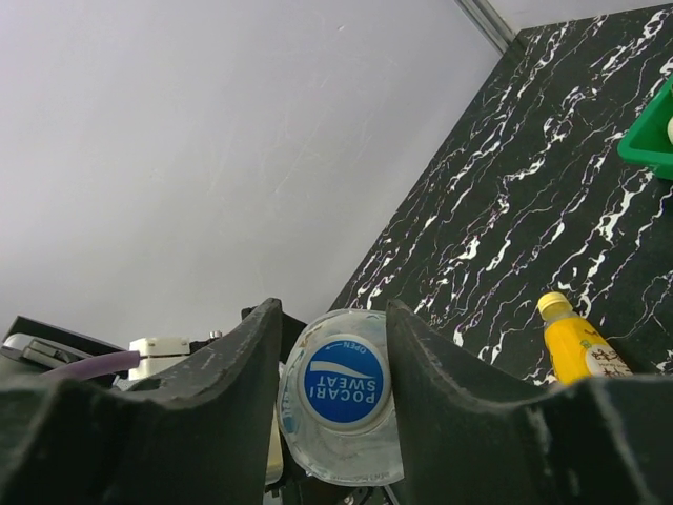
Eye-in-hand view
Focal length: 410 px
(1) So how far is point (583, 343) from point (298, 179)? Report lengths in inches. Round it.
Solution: Close to 22 inches.
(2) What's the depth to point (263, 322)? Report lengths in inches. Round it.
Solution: Roughly 5 inches.
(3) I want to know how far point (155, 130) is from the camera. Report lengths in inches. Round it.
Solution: 27 inches from the camera.
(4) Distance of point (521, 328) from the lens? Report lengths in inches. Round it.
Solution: Around 19 inches.
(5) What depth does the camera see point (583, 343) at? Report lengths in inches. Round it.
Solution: Estimated at 15 inches.
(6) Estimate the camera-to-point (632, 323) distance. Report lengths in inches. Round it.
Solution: Close to 16 inches.
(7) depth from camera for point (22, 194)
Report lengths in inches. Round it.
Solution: Somewhere near 25 inches.
